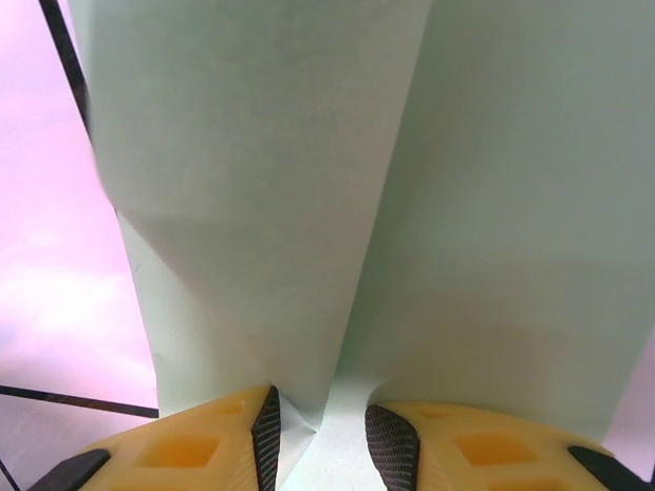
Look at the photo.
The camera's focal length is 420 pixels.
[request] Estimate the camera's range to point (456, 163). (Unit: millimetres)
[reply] 58
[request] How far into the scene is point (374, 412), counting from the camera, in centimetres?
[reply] 8.1
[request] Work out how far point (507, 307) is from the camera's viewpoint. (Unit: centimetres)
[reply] 6.3
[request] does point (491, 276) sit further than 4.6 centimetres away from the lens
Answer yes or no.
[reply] yes
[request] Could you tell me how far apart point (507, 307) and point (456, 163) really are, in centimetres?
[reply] 2.3
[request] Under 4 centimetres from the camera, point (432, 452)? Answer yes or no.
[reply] no
